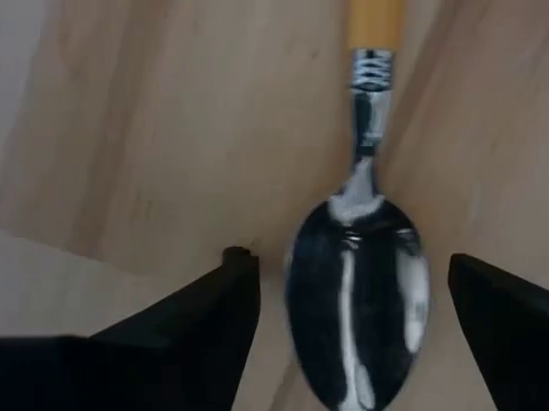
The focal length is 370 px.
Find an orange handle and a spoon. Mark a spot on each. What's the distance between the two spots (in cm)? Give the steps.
Orange handle: at (364, 18), depth ≈ 9.6 cm
Spoon: at (356, 267), depth ≈ 10.5 cm
Gap in the image plane ≈ 6.6 cm
Depth gap = 10.5 - 9.6 = 0.9 cm
Total distance = √(gap in the image plane² + depth gap²) = √(6.6² + 0.9²) = 6.7 cm
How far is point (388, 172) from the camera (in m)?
0.113
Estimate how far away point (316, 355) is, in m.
0.106
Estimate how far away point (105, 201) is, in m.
0.103
